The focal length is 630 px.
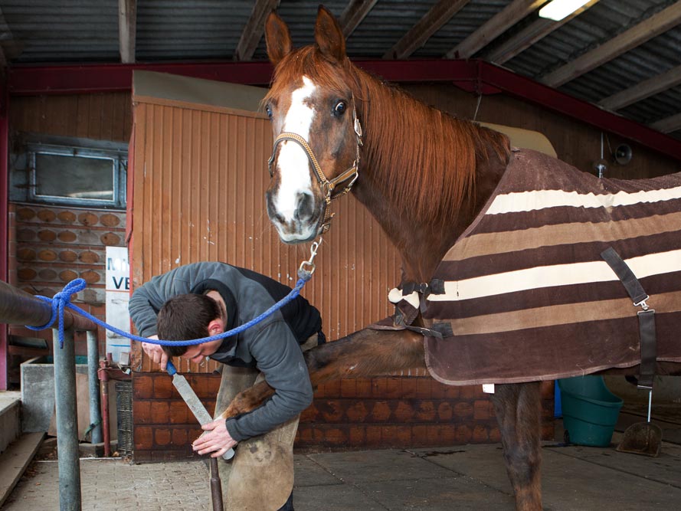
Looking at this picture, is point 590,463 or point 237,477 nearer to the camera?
point 237,477

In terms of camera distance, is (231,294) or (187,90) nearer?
(231,294)

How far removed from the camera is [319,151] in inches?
71.1

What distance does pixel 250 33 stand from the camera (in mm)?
5097

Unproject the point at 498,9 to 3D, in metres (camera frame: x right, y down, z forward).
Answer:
(1.35, -2.10, 5.41)

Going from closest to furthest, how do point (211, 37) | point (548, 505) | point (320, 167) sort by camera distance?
point (320, 167) < point (548, 505) < point (211, 37)

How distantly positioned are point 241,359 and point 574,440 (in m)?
3.21

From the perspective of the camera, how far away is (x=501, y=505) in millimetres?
2984

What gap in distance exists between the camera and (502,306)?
5.92 feet

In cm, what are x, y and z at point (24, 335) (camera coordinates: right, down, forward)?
(-279, 71, 553)

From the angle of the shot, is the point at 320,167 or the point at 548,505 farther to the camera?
the point at 548,505

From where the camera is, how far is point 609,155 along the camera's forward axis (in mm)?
7714

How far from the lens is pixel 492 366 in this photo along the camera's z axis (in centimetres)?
182

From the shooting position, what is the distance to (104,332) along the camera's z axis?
5.70 m

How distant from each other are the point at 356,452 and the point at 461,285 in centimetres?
265

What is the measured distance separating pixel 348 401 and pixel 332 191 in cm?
267

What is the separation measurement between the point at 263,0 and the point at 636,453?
4.05 metres

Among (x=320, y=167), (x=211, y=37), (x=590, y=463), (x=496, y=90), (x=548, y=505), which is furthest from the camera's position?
(x=496, y=90)

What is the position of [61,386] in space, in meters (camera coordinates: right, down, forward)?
(-0.68, 0.32, 1.53)

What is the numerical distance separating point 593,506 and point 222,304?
2.10 metres

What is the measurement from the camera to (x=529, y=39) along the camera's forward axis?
571cm

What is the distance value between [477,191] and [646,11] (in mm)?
4130

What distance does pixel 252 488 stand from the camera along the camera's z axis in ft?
6.60
